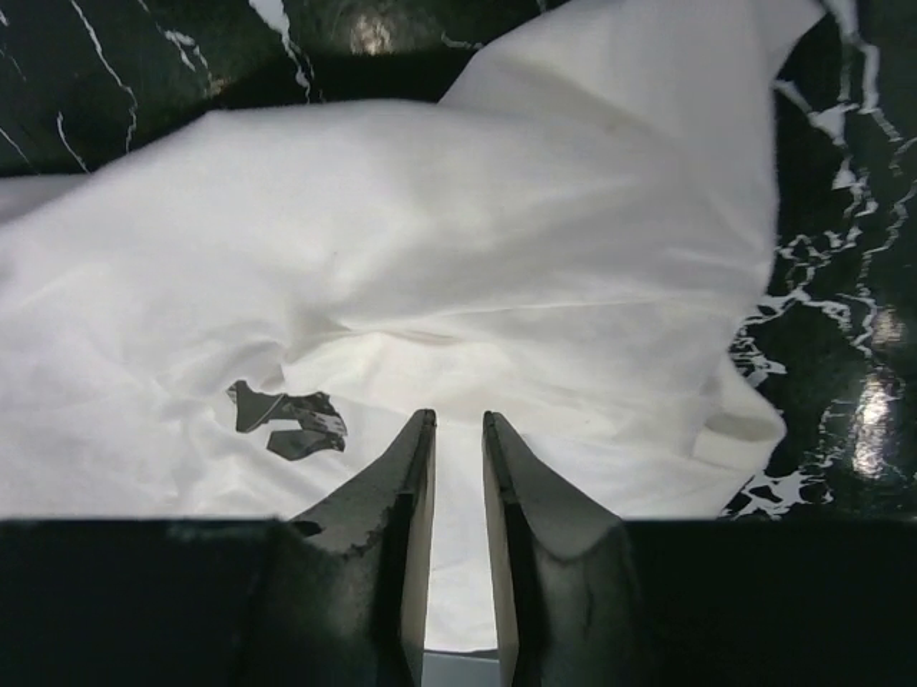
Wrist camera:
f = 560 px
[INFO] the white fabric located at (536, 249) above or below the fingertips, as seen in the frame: Above
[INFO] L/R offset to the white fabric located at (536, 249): Right 0.026 m
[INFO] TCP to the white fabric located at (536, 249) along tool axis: 0.062 m
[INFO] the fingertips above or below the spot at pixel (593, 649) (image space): Above
